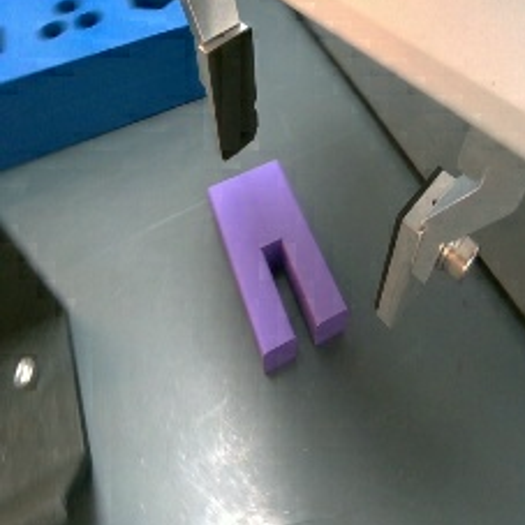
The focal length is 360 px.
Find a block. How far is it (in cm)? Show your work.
Pixel: (264, 230)
Endpoints: (236, 279), (318, 249)
Span in pixels = √((318 - 236)² + (279 - 249)²) = 87 px
Real span ≈ 5.2 cm
Depth = focal length · real span / span in pixels = 360 · 5.2 / 87 = 21.5 cm
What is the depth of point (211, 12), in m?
0.124
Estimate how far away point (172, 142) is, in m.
0.291
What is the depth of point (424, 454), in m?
0.191
